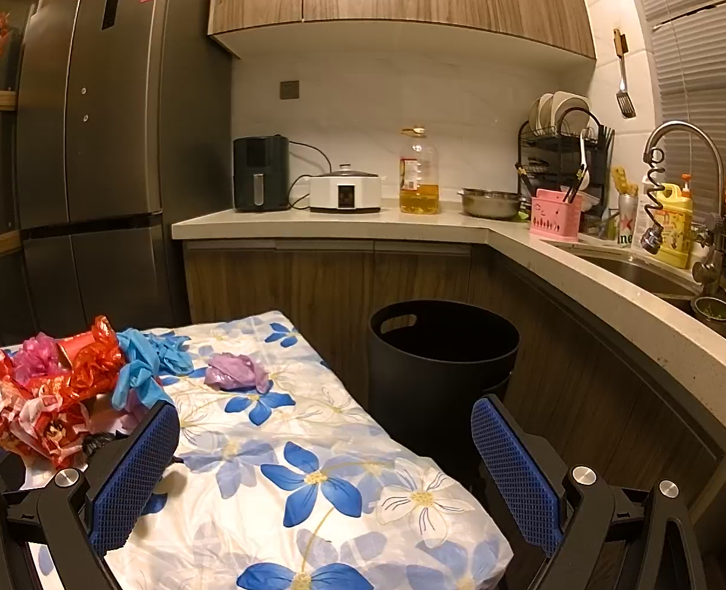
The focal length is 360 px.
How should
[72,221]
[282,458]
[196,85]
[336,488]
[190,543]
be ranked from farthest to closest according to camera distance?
[196,85]
[72,221]
[282,458]
[336,488]
[190,543]

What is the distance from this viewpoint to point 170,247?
1019mm

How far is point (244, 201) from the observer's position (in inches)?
50.42

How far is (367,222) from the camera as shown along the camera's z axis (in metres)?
1.017

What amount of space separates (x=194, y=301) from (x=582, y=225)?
55.44 inches

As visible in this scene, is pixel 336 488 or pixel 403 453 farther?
pixel 403 453

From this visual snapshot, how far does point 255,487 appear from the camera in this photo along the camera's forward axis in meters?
0.297

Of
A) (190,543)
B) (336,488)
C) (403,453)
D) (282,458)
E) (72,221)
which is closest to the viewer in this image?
(190,543)

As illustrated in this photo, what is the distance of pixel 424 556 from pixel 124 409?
376 mm

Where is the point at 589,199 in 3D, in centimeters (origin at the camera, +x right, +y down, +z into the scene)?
(83.2, -34.7, 107.5)

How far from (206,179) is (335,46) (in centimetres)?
80.8

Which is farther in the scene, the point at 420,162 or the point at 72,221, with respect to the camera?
the point at 420,162

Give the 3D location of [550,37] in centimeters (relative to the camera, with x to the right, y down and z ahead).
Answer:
(76.3, -99.4, 97.5)

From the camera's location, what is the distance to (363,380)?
1.194 metres

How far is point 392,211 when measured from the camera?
1.345 m

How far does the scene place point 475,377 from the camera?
0.412 meters

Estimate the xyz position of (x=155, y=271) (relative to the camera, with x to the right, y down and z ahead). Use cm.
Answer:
(-61.9, -7.3, 93.9)

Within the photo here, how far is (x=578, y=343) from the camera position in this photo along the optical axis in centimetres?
54.4

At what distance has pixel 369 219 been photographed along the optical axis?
3.572 ft

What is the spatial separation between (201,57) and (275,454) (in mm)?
1373

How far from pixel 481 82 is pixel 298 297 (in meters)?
1.269

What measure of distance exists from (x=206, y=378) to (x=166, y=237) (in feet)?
2.439

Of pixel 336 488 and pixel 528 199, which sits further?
pixel 528 199
